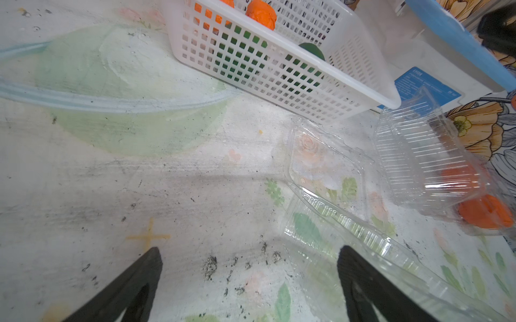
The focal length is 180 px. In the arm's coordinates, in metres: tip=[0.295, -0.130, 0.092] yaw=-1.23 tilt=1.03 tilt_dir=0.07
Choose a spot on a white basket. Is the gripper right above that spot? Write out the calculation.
White basket: at (255, 57)
Spot straight below the gripper: (214, 260)
Gap right in the image ~ 0.016 m
Gap up in the image ~ 0.198 m
Image right, in the arm's axes = (cos(yaw), sin(yaw)) = (cos(-1.23), sin(-1.23)) = (0.334, -0.942)
Image up, in the arm's axes = (-sin(yaw), cos(yaw)) = (0.942, 0.334)
Move = gap right * image right + gap up * image up = 0.016 * (0.334, -0.942) + 0.198 * (0.942, 0.334) = (0.192, 0.051) m
New position = tip + move = (0.295, -0.130) + (0.192, 0.051) = (0.487, -0.079) m
Distance to move = sqrt(0.192**2 + 0.051**2) = 0.199 m
Lined up (within 0.02 m)? 0.199 >= 0.02, so no
